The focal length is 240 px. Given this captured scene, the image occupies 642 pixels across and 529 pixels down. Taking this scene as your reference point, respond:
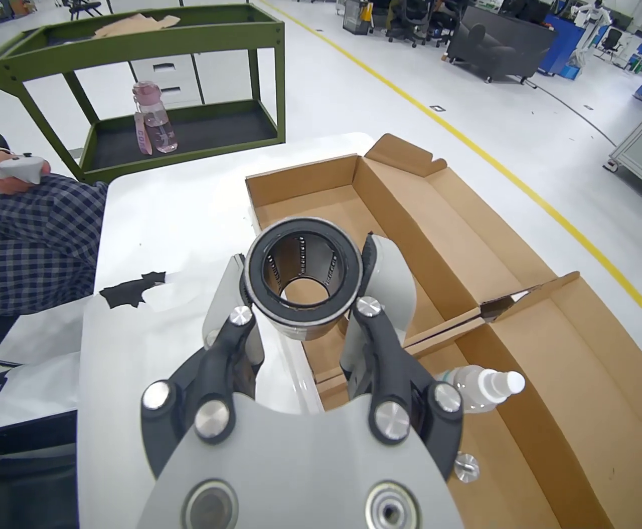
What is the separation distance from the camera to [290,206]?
0.448m

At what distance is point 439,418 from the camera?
62 mm

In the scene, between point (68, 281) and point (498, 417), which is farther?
point (68, 281)

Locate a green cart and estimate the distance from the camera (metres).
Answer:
(160, 49), 0.539 metres

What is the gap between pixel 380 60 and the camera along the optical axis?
2.908m

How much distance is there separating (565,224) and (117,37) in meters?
2.276

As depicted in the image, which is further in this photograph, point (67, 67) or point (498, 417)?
point (67, 67)

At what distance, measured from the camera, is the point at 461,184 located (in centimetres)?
51.4

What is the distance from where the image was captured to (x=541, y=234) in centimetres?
132.2

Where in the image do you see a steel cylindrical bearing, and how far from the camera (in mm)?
(303,286), 358 mm

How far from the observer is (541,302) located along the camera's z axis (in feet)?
1.105

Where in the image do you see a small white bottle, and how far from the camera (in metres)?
(478, 381), 0.187 metres

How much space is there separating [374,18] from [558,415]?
5.463 m

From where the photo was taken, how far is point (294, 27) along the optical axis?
11.829 ft

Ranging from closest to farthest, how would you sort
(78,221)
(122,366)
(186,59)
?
(122,366)
(78,221)
(186,59)

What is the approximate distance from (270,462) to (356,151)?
59.4 cm

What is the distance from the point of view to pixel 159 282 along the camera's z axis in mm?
253

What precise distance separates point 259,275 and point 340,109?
2.290 meters

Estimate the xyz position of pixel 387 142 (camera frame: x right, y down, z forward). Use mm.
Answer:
(139, -209, 434)

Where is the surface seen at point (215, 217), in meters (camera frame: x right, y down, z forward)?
(-0.175, -0.069, 0.433)
